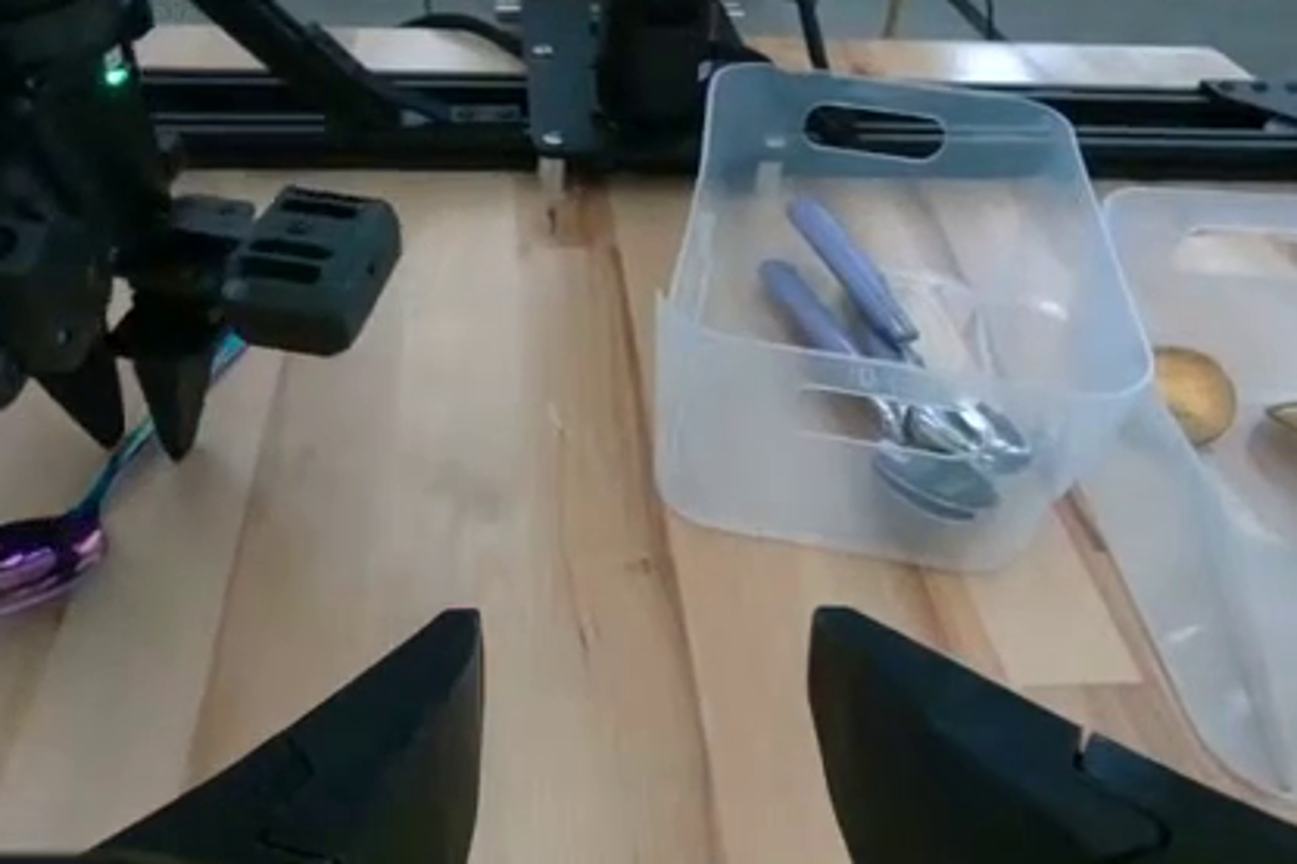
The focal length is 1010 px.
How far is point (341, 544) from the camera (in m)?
0.326
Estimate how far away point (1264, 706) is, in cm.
28.1
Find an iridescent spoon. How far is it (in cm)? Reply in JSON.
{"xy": [7, 569], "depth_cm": 28.7}
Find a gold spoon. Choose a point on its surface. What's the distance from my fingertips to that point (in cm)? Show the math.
Where the fingertips would meet: at (662, 642), depth ≈ 10.9 cm
Gold spoon: at (1192, 385), depth ≈ 37.3 cm
Ahead = object depth − fingertip depth = 37.3 − 10.9 = 26.4 cm
Right of the fingertips ≈ 22.3 cm
Down from the fingertips ≈ -5.0 cm
Distance = √(ahead² + right² + down²) = √(26.4² + 22.3² + (-5.0)²) = 34.9 cm
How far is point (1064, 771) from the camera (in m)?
0.069
